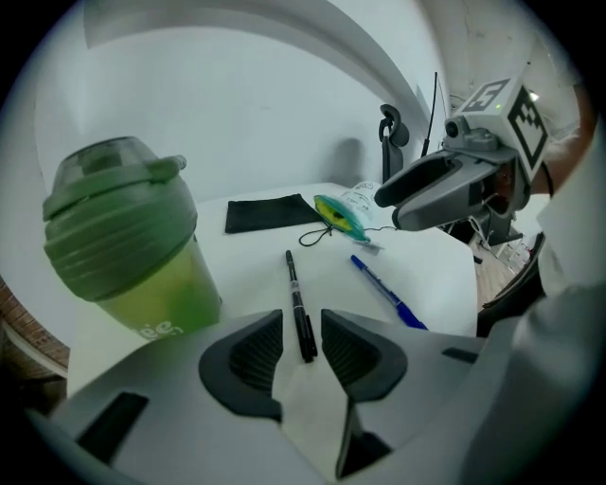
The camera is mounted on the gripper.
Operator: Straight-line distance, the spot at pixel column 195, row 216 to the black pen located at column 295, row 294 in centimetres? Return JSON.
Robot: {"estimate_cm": 11.9}
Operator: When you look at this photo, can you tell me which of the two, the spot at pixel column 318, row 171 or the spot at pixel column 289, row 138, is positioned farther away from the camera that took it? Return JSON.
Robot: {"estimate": "spot at pixel column 318, row 171"}
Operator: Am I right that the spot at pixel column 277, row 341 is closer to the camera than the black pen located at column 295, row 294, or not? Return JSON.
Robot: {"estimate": true}
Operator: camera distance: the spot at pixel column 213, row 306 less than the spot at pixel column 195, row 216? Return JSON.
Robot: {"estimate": false}
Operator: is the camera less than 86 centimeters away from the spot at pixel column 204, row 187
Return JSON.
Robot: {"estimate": true}
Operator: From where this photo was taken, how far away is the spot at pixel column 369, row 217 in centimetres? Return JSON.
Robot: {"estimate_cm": 27.1}
